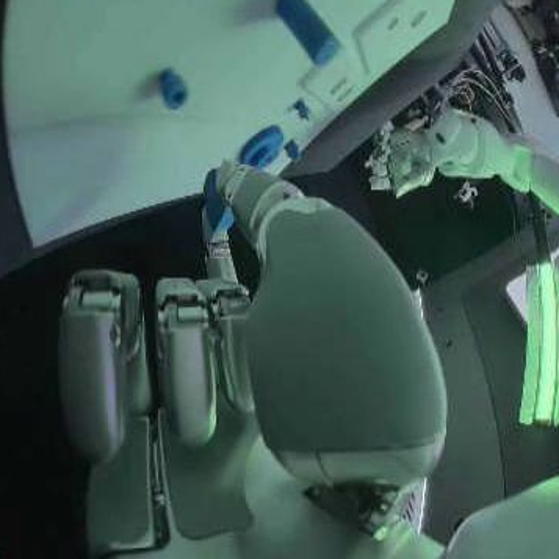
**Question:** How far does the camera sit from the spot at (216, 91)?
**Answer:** Roughly 11.5 cm

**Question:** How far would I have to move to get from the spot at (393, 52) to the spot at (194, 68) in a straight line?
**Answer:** Roughly 26.1 cm

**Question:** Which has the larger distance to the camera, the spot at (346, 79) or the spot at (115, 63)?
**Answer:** The spot at (346, 79)

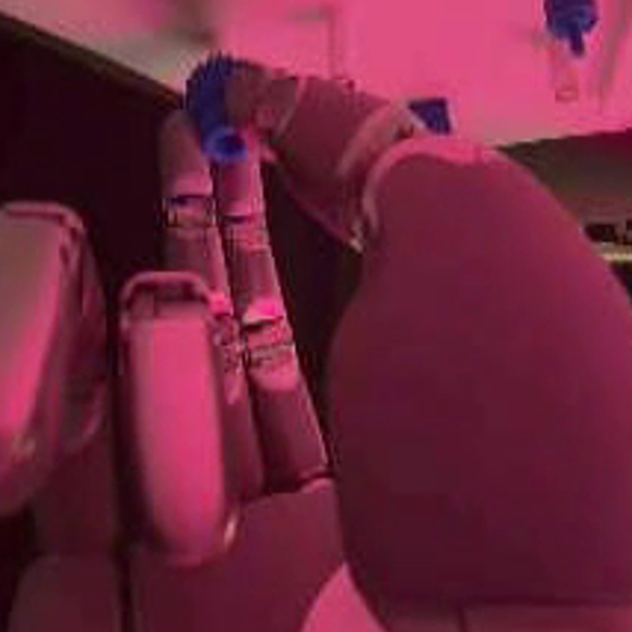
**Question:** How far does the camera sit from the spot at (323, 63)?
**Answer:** Roughly 12.9 cm

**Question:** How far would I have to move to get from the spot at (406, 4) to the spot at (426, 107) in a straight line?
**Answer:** Roughly 6.1 cm

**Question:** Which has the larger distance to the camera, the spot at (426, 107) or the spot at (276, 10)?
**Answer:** The spot at (426, 107)

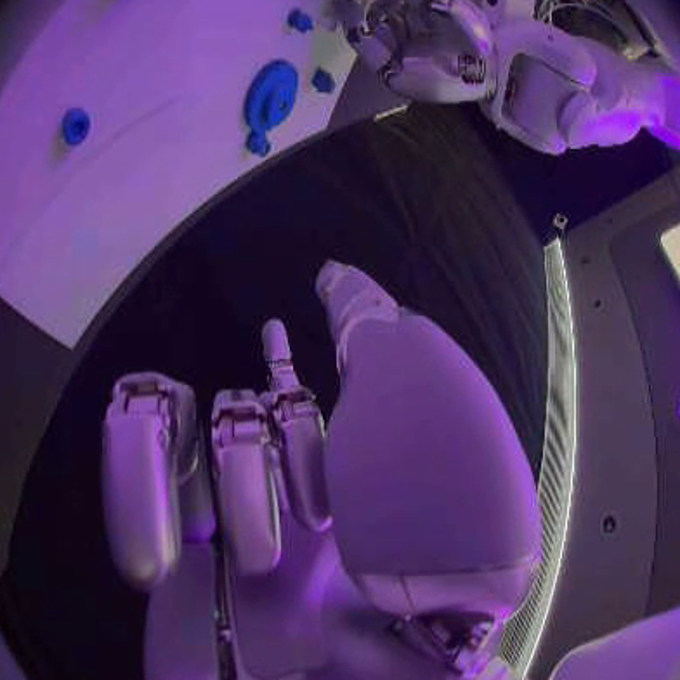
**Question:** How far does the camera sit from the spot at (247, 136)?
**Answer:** Roughly 19.4 cm

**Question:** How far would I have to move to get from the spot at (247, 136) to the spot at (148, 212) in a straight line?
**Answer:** Roughly 11.2 cm

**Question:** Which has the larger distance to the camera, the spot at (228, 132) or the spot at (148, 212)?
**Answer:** The spot at (228, 132)

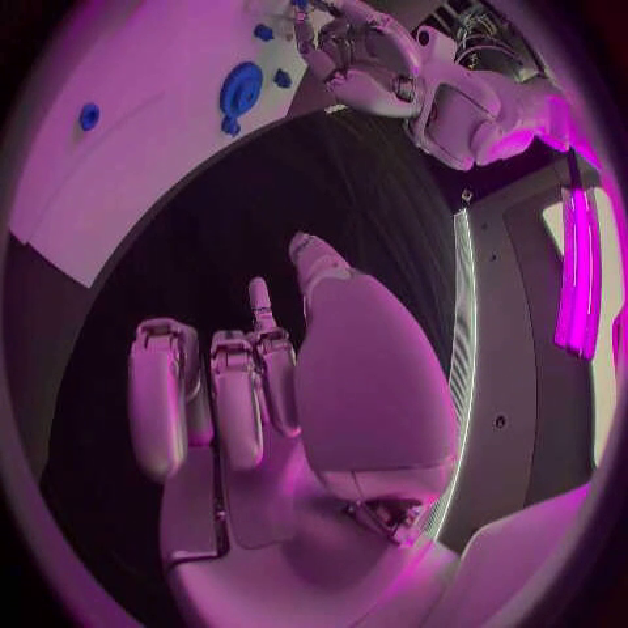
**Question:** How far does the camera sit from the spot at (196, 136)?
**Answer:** Roughly 14.2 cm

